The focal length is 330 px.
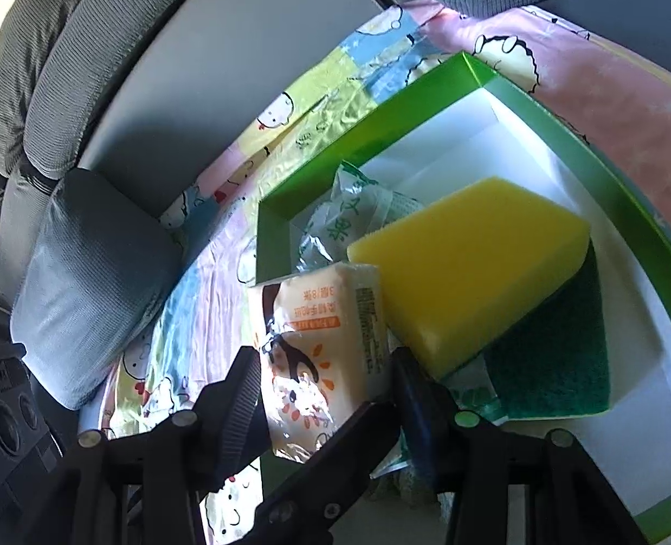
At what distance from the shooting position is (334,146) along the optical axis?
0.755ft

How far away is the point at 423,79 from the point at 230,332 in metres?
0.313

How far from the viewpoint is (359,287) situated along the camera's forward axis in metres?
0.106

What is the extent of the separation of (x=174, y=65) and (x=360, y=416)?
61.7 cm

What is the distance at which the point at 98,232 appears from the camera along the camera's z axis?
48.5 centimetres

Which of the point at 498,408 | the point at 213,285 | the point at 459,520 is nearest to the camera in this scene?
the point at 459,520

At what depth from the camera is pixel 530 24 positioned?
9.35 inches

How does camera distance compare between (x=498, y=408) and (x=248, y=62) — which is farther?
(x=248, y=62)

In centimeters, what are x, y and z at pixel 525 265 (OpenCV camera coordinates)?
(7.1, -0.2, 11.1)

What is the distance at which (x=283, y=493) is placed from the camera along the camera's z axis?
0.238 feet

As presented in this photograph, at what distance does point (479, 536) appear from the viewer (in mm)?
42

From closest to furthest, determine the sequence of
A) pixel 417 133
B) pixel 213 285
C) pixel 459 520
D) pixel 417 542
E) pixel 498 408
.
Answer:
pixel 459 520
pixel 498 408
pixel 417 542
pixel 417 133
pixel 213 285

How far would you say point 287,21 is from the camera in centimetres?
42.3

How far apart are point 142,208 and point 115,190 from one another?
7.2 centimetres

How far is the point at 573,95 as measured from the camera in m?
0.194

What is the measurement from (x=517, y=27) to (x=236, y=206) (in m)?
0.494

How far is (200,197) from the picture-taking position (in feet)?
1.956

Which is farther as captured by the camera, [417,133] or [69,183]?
[69,183]

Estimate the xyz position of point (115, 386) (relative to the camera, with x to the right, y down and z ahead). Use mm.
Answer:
(-456, 238, 551)

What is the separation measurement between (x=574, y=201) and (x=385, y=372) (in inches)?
5.94

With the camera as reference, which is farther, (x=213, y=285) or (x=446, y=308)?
(x=213, y=285)

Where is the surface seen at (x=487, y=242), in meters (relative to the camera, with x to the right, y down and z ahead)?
(0.060, -0.012, 0.122)
